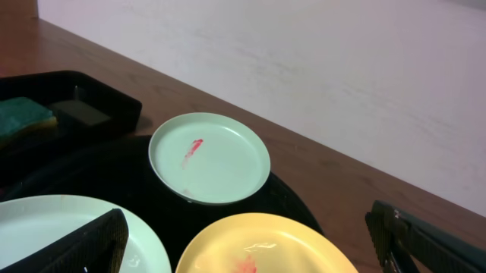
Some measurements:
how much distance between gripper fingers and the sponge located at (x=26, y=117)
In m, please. 0.384
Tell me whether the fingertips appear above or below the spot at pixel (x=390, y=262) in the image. above
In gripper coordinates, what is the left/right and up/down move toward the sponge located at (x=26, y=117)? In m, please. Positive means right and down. -0.296, 0.045
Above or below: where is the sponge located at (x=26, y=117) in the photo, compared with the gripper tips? above
